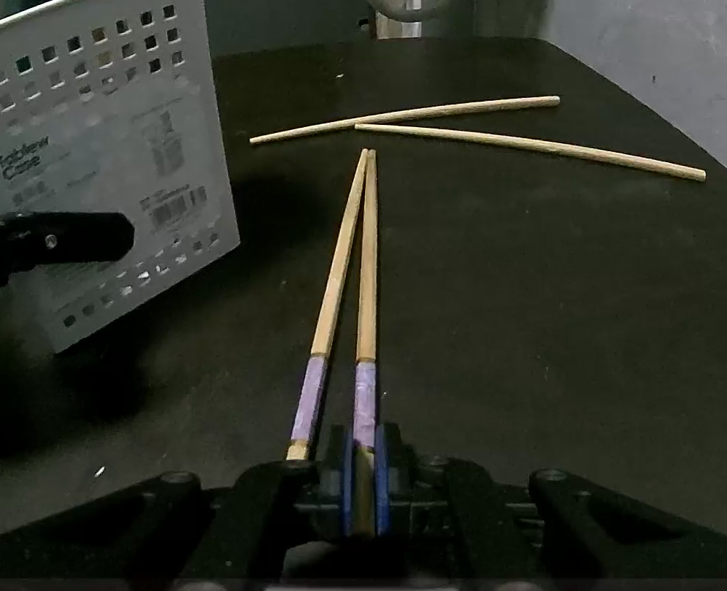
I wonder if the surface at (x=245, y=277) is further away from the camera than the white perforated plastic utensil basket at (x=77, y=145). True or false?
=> True.
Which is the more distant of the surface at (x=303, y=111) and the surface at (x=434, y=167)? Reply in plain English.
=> My answer is the surface at (x=303, y=111).
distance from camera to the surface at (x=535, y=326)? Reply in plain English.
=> 212 millimeters or so.
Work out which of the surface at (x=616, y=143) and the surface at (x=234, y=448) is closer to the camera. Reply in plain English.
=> It looks like the surface at (x=234, y=448) is nearer.
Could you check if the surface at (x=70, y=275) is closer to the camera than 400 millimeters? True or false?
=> True.
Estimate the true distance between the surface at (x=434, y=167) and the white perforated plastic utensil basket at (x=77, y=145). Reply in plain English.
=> Close to 205 millimeters.
